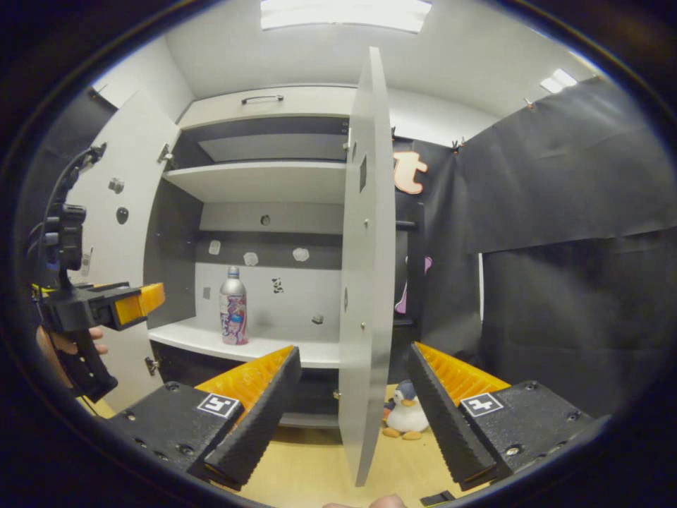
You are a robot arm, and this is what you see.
[request] I need to know which is nearer the camera, the surface at (190, 184) or the toy penguin at (406, 416).
[reply] the toy penguin at (406, 416)
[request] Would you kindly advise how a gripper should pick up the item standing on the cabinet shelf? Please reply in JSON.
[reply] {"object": "bottle", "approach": "from the front, through the open cabinet doorway", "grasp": "close the jaws around the sides of the body", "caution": "keep it upright, grip gently and avoid hitting the open doors or the shelf above"}
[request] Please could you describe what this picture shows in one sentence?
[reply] A gripper with orange-padded jaws faces an open white cabinet with a bottle on its shelf, while a penguin toy sits on the floor to the right and a second gripper is visible on the left.
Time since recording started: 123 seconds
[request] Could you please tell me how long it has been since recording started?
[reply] It has been 123 seconds since recording started.
[request] How far into the scene is the bottle at (233, 308), counting from the camera?
[reply] approx. 43.0 centimetres
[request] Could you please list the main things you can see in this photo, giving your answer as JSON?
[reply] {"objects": ["white cabinet with open doors", "bottle", "penguin toy", "gripper jaws with orange pads", "black sheeting", "ceiling light", "hand"]}
